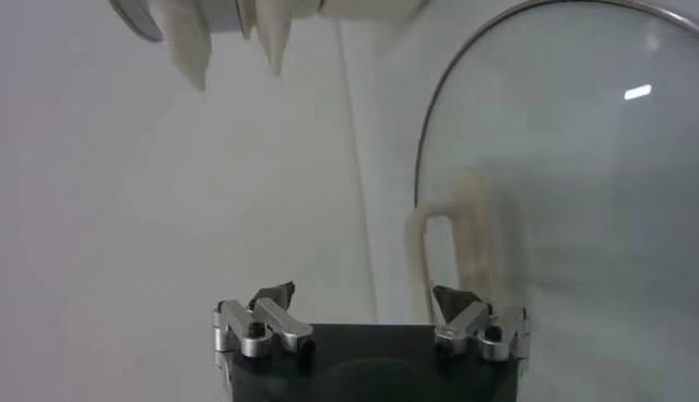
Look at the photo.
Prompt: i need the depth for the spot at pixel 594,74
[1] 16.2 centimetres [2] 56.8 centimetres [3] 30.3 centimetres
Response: [1]

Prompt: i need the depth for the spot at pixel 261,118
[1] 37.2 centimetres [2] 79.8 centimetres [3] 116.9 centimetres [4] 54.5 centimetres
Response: [4]

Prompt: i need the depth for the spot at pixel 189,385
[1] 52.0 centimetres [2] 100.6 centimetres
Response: [1]

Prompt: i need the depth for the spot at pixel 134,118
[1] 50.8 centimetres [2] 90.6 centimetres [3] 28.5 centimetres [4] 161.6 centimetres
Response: [1]

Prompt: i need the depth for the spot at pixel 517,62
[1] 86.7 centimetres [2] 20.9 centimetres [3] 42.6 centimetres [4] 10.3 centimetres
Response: [2]

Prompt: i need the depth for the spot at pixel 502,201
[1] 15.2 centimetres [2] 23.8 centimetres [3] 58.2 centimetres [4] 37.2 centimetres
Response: [2]

